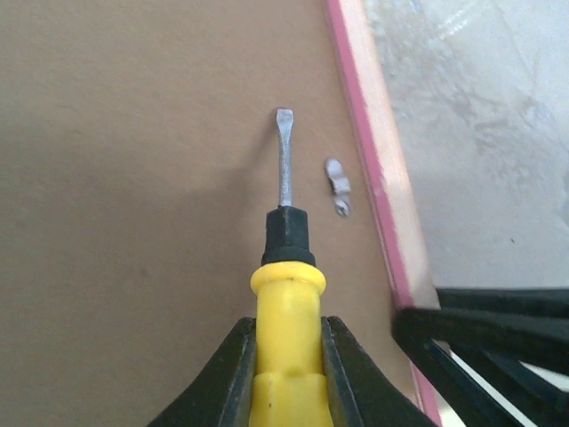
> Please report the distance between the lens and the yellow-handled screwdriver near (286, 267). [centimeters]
It's roughly 8.8 centimeters from the lens.
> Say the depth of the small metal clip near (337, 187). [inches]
The camera is 6.0 inches from the small metal clip near (337, 187).
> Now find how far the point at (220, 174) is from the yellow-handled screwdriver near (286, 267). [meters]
About 0.054 meters apart.
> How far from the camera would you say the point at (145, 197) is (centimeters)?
It's 11.3 centimeters away.
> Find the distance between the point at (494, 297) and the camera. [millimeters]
Roughly 135 millimeters.
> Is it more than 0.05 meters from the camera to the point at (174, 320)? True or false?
true
